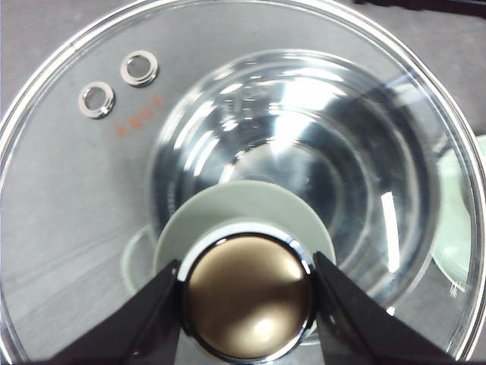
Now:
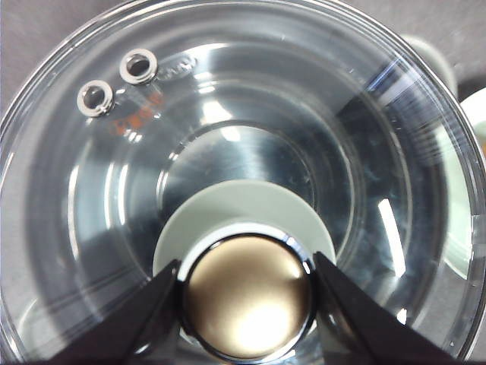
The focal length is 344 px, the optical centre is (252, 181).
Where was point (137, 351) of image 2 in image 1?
on the gripper
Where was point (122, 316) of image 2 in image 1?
on the gripper
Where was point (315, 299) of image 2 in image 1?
on the gripper
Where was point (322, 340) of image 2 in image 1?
on the gripper
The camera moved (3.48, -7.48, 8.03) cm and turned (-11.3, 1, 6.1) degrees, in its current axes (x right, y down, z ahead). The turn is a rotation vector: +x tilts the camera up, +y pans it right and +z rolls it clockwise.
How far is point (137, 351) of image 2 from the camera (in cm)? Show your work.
Match in image 1: it moves with the camera, so can't triangulate
Depth ≈ 8.0 cm
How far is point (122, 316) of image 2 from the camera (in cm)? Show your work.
Match in image 1: it moves with the camera, so can't triangulate
Depth ≈ 8.4 cm
